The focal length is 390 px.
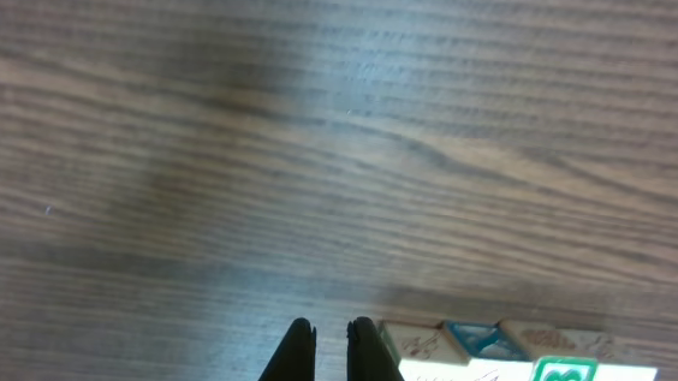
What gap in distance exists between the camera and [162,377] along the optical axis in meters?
0.171

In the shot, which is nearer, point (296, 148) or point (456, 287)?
point (296, 148)

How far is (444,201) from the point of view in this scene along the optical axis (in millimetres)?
174

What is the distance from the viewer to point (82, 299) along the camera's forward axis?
158mm

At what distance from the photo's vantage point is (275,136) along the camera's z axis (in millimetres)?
156

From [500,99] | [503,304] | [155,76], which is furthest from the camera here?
[503,304]

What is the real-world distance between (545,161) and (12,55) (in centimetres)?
21.6

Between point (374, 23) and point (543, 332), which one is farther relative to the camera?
point (543, 332)

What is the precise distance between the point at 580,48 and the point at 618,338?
150mm

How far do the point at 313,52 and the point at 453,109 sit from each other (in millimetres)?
63

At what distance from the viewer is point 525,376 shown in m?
0.165

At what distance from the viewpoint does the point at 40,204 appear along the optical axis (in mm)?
147

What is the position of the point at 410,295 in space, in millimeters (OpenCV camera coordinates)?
(33, 49, 182)

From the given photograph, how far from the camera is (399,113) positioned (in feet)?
0.533

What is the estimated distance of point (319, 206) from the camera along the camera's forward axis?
0.165m

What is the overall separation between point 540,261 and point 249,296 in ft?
0.452

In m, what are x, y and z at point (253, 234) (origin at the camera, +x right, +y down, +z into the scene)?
(-0.036, 0.019, 0.163)

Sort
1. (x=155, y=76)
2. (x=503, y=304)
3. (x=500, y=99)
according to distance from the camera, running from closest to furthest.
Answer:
(x=155, y=76), (x=500, y=99), (x=503, y=304)

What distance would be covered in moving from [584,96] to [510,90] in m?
0.035

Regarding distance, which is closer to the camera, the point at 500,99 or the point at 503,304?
the point at 500,99

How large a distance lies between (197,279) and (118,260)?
3.3 centimetres

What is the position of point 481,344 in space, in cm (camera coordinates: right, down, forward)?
(6.3, 6.8, 17.3)

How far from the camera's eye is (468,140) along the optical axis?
0.170 meters
